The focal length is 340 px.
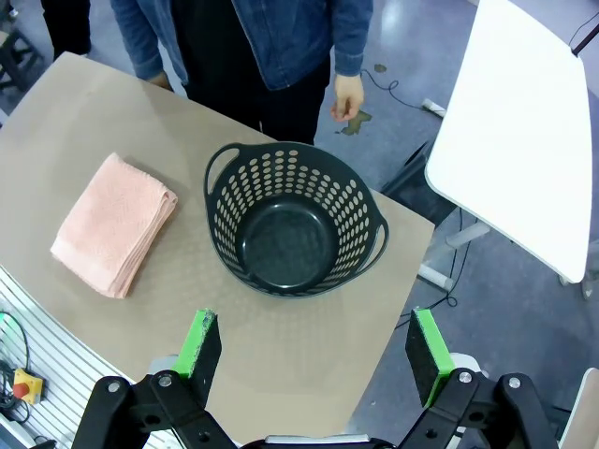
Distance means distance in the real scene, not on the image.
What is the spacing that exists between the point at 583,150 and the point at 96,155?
1.52 m

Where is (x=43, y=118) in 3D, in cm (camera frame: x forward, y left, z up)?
(70.9, 71.4, 31.2)

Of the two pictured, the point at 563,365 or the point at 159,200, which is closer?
the point at 159,200

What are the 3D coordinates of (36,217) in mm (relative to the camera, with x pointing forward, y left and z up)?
(638, 633, 32)

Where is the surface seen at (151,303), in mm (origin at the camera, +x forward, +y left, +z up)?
(621, 299, -145)

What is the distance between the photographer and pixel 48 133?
698 mm

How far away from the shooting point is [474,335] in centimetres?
157.8

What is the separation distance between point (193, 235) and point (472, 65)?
3.228 ft

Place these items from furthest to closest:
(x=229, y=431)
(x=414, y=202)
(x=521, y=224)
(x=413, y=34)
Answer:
(x=413, y=34) > (x=414, y=202) > (x=521, y=224) > (x=229, y=431)

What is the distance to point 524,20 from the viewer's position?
3.539 feet

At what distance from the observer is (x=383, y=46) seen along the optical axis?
206.0 centimetres

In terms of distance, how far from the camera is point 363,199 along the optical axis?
0.53m

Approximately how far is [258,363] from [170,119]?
581 millimetres

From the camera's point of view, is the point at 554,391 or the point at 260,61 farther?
the point at 554,391

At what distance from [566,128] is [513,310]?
44.38 inches

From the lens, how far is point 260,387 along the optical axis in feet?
1.96

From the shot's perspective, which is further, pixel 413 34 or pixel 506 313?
pixel 413 34

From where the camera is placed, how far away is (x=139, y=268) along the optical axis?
63.7 cm

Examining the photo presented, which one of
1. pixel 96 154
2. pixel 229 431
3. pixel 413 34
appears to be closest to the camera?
pixel 229 431

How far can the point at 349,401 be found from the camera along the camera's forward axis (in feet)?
1.99

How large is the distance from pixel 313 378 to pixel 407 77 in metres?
2.03

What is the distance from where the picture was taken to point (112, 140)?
70.8 centimetres

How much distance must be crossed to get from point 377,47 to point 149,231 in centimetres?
208.1
